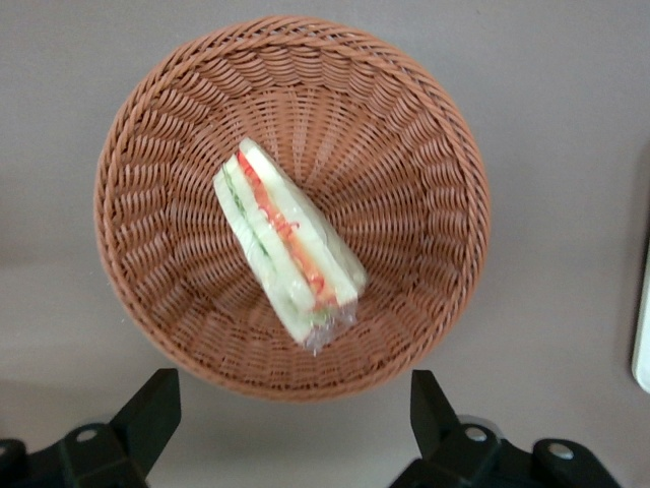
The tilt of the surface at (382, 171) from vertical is 87°.
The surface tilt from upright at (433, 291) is 25°.
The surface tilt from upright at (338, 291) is 67°.
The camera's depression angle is 73°.
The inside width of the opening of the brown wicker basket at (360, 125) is 27.3 centimeters.
